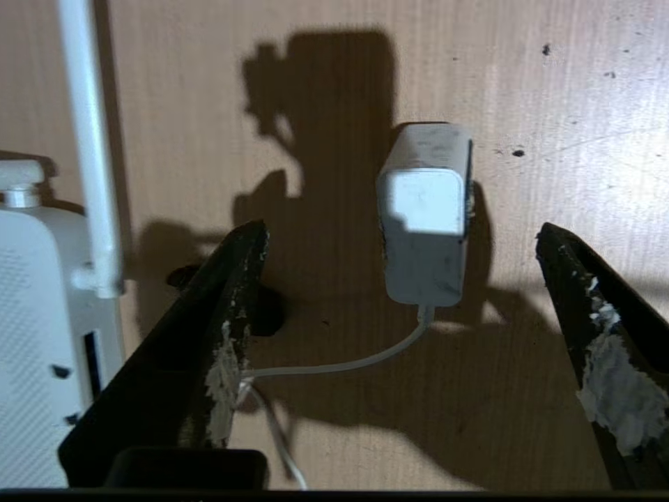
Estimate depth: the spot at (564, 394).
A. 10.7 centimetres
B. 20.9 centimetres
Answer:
B
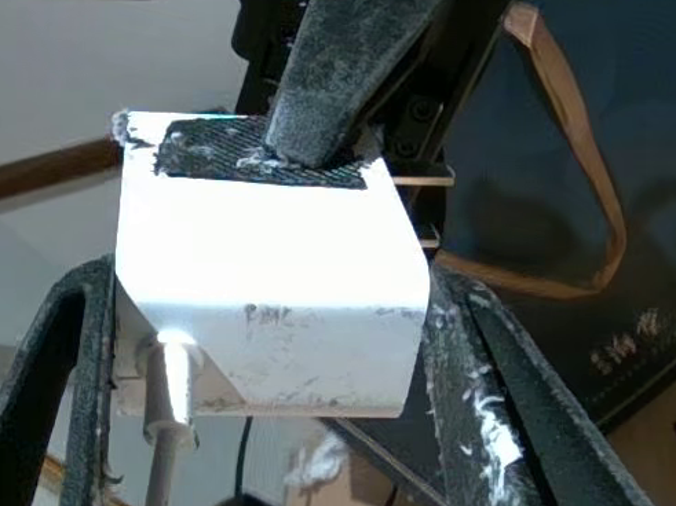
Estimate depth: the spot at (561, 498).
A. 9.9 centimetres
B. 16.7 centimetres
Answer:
A
